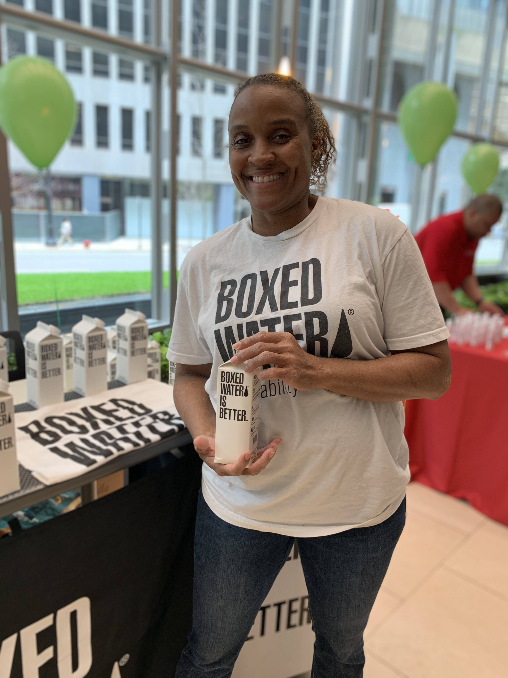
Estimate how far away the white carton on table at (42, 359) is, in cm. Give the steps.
Opposite edges: (40, 321), (43, 406)
True size ≈ 24.3 cm
Size in the image = √((43 - 40)² + (406 - 321)²) = 85 px
Focal length ≈ 490 px
Distance = focal length · true size / size in the image = 490 · 24.3 / 85 = 140.1 cm
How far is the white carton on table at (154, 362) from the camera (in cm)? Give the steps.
Opposite edges: (153, 339), (154, 379)
True size ≈ 13.8 cm
Size in the image = √((154 - 153)² + (379 - 339)²) = 40 px
Distance = focal length · true size / size in the image = 490 · 13.8 / 40 = 169.1 cm
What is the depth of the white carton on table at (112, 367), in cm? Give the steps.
Opposite edges: (111, 350), (111, 381)
True size ≈ 10.6 cm
Size in the image = 381 - 350 = 31 px
Distance = focal length · true size / size in the image = 490 · 10.6 / 31 = 167.5 cm
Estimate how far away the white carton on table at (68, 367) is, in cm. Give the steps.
Opposite edges: (67, 334), (68, 391)
True size ≈ 18.3 cm
Size in the image = √((68 - 67)² + (391 - 334)²) = 57 px
Distance = focal length · true size / size in the image = 490 · 18.3 / 57 = 157.3 cm
